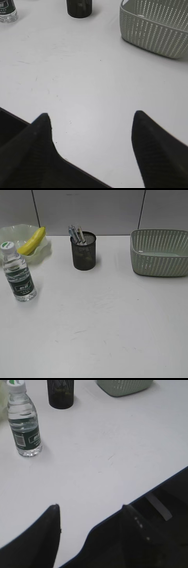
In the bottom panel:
Query: Determine the lateral and vertical displacement of the end effector required to align it with the bottle at x=25, y=427 in the end effector's frame. In millimetres, please.
Result: 127 mm to the left and 10 mm up, roughly.
Query: Along the direction of approach, how far does the bottle at x=25, y=427 lie ahead of the tips in millimetres?
Result: That'd be 293 mm.
